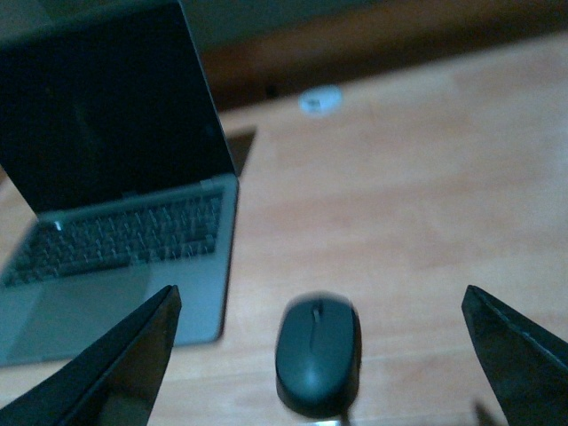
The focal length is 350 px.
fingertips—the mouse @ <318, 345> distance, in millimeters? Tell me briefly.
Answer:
The mouse @ <318, 345> sits 161 millimeters from the gripper's fingertips.
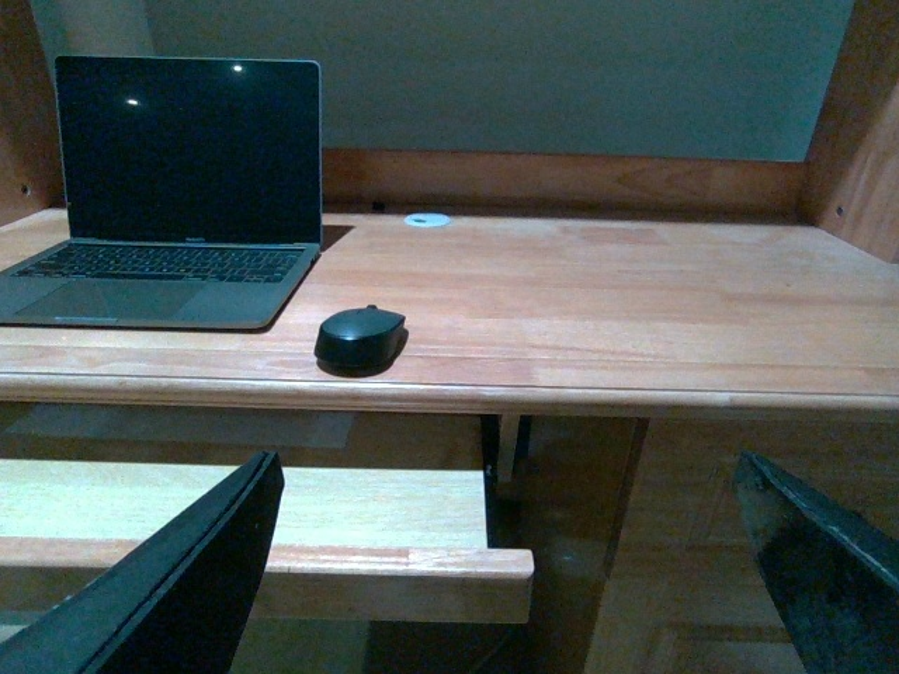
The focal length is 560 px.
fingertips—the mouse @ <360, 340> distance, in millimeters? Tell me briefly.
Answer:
The mouse @ <360, 340> sits 311 millimeters from the gripper's fingertips.
